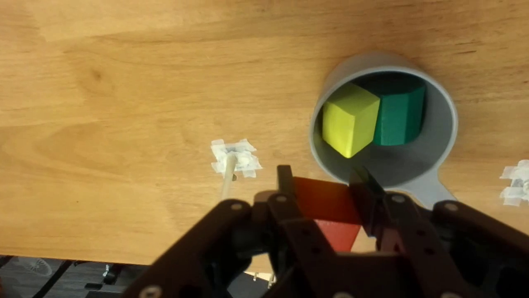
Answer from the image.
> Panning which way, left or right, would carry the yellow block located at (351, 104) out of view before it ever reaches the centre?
left
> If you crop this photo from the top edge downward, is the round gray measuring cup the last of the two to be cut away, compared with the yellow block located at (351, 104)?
yes
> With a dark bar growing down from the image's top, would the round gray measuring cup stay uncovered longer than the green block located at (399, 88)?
yes
